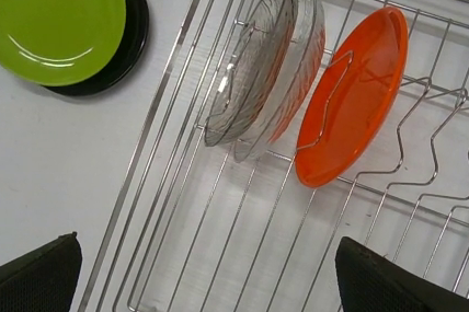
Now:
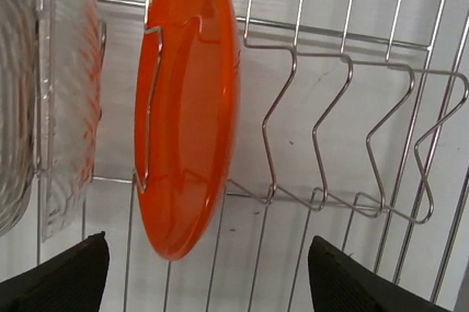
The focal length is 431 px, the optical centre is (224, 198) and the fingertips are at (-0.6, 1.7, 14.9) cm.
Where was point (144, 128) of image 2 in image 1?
[323, 109]
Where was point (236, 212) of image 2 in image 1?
[354, 211]
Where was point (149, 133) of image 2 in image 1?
[326, 110]
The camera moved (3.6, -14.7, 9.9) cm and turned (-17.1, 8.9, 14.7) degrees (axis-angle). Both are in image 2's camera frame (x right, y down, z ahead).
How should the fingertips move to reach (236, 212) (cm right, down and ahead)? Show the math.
Match in image 1: (354, 211)
Lens distortion: small
With the camera's turn undone = (354, 211) rotated by (17.1, -8.9, -14.7) degrees = (271, 57)
Parallax in y = 57 - 212 = -155 px
Pixels from centre = 57 - 198 = -141 px
Depth = (focal length * move down - pixels from centre * move ahead) / parallax = (431 * (-14.7) - (-141) * 9.9) / (-155) = (-6335.7 - (-1395.9)) / (-155) = -4939.8 / (-155) = 31.9 cm
Right of the camera = (x - centre x) * depth / focal length = (236 - 224) * 31.9 / 431 = 0.9 cm
Down from the camera = (y - centre y) * depth / focal length = (212 - 198) * 31.9 / 431 = 1.0 cm
From the fingertips = (right, down, depth) - fingertips = (0.9, 1.0, 31.9) - (-0.6, 1.7, 14.9) = (1.5, -0.7, 17.0) cm
Between the fingers? no
